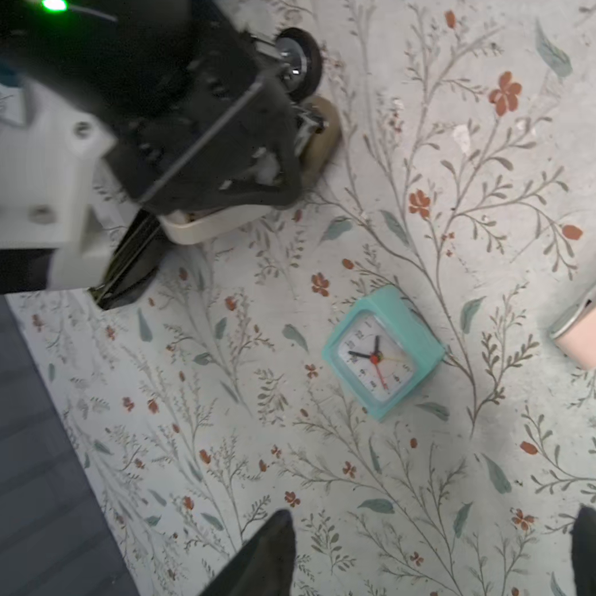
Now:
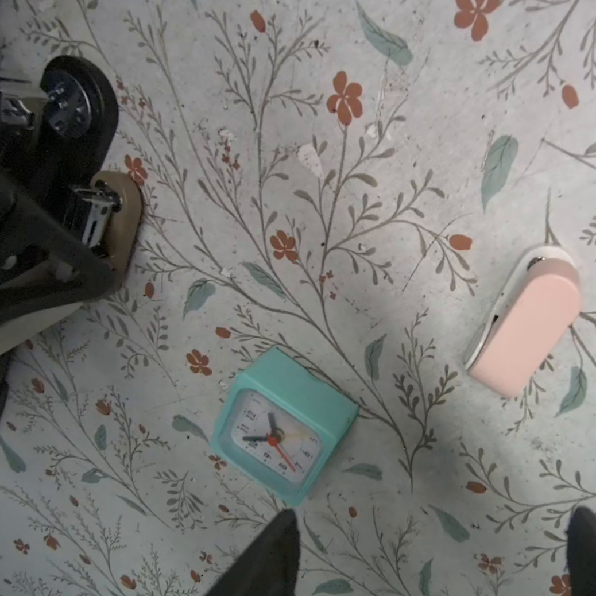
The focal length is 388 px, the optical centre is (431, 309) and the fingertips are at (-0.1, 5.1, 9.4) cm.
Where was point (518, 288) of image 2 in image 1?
out of view
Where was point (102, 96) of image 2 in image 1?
[314, 58]
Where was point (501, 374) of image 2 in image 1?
[585, 349]
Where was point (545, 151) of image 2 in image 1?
out of view
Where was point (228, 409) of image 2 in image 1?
[346, 324]
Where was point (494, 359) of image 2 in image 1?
[581, 335]
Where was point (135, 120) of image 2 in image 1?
[327, 78]
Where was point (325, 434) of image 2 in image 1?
[418, 365]
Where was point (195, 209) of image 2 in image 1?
[354, 158]
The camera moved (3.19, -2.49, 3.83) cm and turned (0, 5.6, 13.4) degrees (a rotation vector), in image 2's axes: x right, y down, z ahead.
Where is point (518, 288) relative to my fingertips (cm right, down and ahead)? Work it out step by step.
In image 1: out of view, so can't triangulate
Depth ≈ 15.3 cm
Right of the camera = (x - centre x) × depth / focal length = (518 - 431) × 15.3 / 388 = 3.4 cm
Down from the camera = (y - centre y) × depth / focal length = (288 - 309) × 15.3 / 388 = -0.8 cm
Offset = (right, down, depth) - fingertips = (3.4, -0.8, 15.3) - (-0.1, 5.1, 9.4) = (3.5, -5.9, 5.9) cm
Is that point where the fingertips would close? no
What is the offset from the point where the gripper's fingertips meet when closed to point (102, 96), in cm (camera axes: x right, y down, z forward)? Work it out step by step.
In image 1: (314, 58)
Lens distortion: small
With the camera's turn undone = (314, 58) rotated by (0, -5.6, -13.4) degrees = (213, 87)
Disparity in x = 213 - 102 = 111 px
Pixels from centre = 213 - 431 = -218 px
Depth = (focal length × move right - pixels from centre × move ahead) / disparity = (388 × 3.19 - (-218) × 3.83) / 111 = (1237.72 - (-834.94)) / 111 = 2072.66 / 111 = 18.7 cm
Right of the camera ≈ -16.0 cm
Down from the camera ≈ -9.6 cm
Offset = (right, down, depth) - fingertips = (-16.0, -9.6, 18.7) - (-0.1, 5.1, 9.4) = (-15.9, -14.7, 9.3) cm
Is that point where the fingertips would close? no
